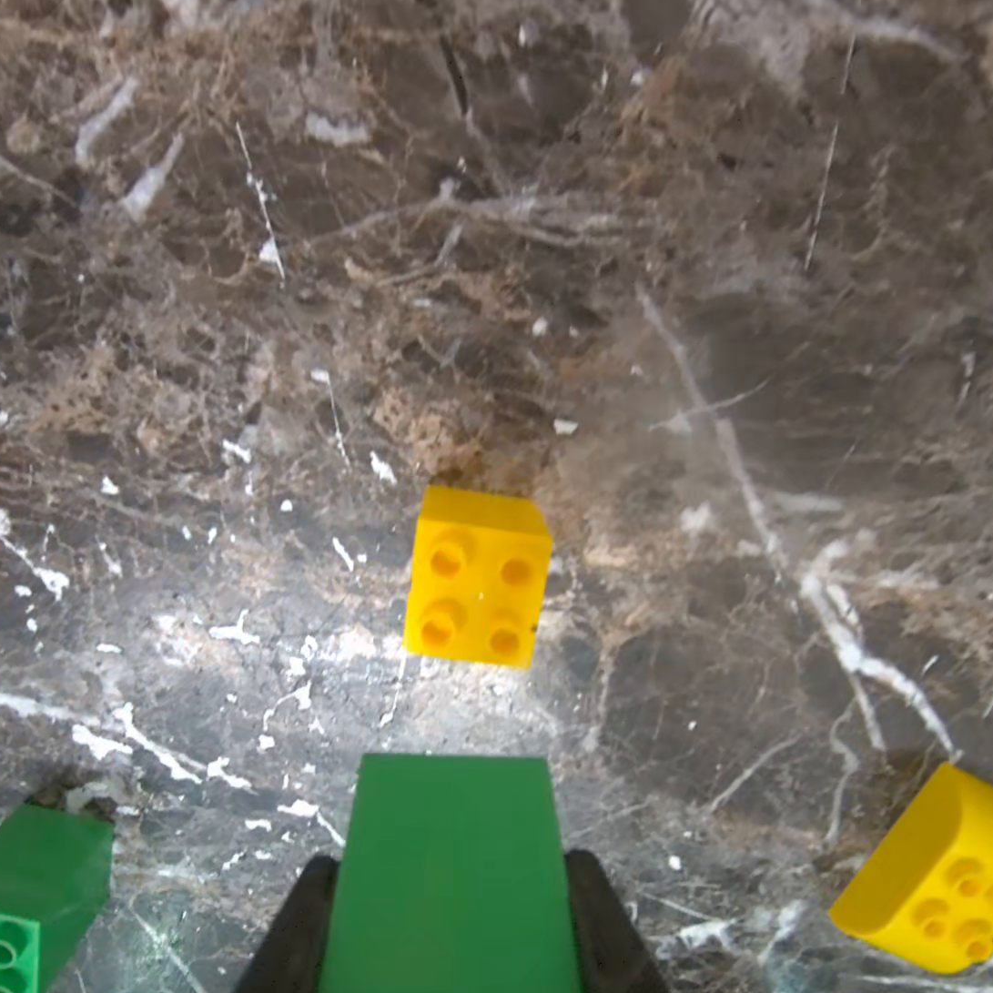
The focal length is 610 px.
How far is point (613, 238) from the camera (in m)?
0.159
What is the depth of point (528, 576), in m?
0.143
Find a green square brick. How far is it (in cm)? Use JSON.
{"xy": [19, 908], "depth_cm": 17.5}
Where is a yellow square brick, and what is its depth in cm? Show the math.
Pixel: (480, 576)
Opposite edges: (411, 568), (546, 588)
Span in the image = sqrt((546 - 411)**2 + (588 - 568)**2) = 136 px
Physical span ~ 3.2 cm
Depth = focal length * physical span / span in the image = 610 * 3.2 / 136 = 14.4 cm
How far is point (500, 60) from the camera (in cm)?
14.9
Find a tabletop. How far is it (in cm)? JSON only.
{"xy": [806, 280], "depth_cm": 16.0}
